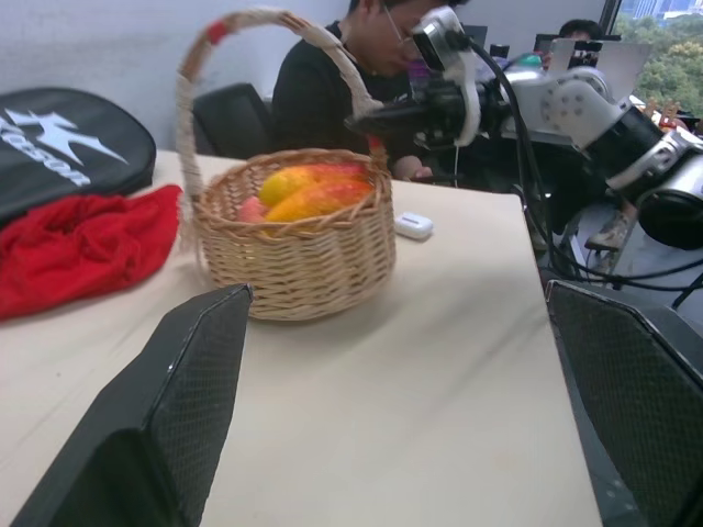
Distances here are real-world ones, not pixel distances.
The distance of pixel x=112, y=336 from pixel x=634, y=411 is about 16 in.
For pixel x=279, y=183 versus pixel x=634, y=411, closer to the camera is pixel x=634, y=411.
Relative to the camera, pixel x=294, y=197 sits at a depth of 16 in.
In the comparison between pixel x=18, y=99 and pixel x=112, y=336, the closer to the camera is pixel x=112, y=336.
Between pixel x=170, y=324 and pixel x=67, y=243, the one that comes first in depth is pixel x=170, y=324.
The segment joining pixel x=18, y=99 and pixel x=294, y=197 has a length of 19 in.
